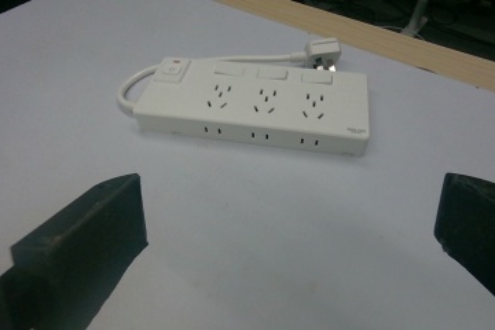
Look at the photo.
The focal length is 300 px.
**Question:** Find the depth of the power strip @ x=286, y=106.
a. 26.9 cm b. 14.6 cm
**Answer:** a

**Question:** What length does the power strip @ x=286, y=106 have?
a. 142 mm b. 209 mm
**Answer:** b

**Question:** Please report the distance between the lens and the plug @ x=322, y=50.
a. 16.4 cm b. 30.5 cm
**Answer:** b

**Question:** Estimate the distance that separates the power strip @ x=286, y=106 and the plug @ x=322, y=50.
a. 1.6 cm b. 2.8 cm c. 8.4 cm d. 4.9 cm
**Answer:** c

